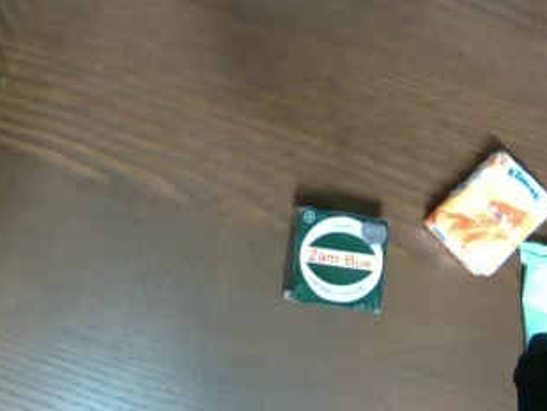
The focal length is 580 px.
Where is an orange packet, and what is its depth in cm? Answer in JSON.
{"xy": [498, 208], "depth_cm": 38.9}
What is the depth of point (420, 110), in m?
0.43
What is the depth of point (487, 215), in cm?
38.9
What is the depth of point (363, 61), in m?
0.43
